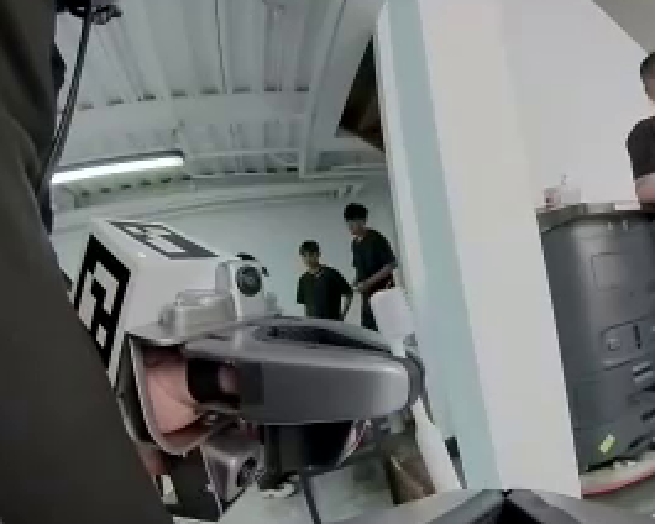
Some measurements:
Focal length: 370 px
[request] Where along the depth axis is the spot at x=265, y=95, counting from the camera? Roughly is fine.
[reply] 10 ft
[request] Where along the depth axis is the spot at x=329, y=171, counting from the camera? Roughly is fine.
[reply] 14 ft
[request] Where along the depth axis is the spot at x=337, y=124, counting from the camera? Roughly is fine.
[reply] 10 ft
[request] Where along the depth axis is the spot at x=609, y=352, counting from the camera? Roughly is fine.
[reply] 3 ft
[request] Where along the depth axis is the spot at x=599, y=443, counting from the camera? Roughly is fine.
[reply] 3 ft
